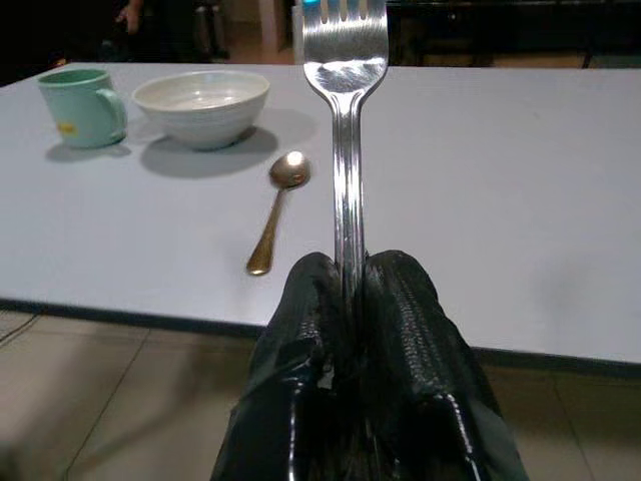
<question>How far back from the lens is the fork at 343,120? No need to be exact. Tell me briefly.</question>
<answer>Maybe 114 mm.</answer>
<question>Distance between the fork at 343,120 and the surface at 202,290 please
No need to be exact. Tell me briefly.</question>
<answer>About 177 mm, straight-line.</answer>
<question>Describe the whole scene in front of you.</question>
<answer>I'm holding a shiny metal fork between my two black gripper fingers, in front of a white table. On the left side of the table are a spoon, a whitish bowl and a light green mug, while the right side is empty. There is a tiled floor below the table, and the background is dark, with part of a person's hand visible at the top left.</answer>
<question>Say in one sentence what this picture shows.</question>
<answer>My black gripper is holding a metal fork upright over a white table with a spoon, a bowl and a green mug on it.</answer>
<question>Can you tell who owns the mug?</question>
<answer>No, I can't tell from the photo.</answer>
